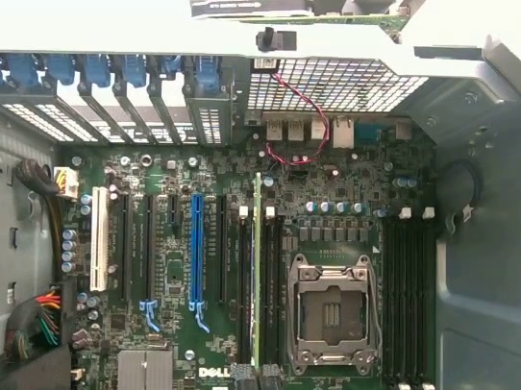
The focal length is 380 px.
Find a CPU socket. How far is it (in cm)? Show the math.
Location: (331, 330)
Edges: (331, 364), (333, 266)
Apparent span = √((333 - 331)² + (364 - 266)²) = 98 px
Physical span ≈ 8.3 cm
Distance = focal length · physical span / apparent span = 380 · 8.3 / 98 = 32.2 cm
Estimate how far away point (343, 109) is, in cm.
29.2
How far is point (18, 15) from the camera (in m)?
0.18
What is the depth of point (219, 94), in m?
0.22
